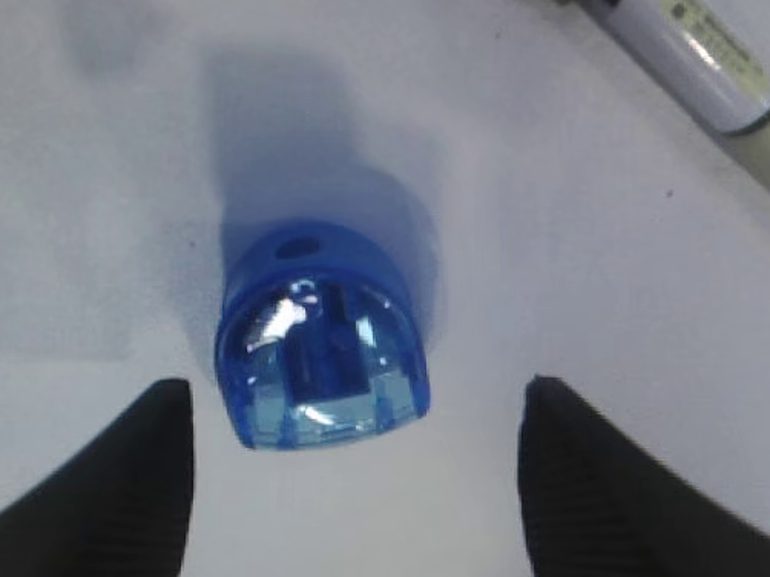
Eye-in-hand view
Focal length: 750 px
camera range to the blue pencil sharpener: 12.6 centimetres
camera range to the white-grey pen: 11.6 centimetres
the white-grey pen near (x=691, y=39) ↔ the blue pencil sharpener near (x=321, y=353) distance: 7.6 centimetres
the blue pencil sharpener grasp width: 3.4 centimetres
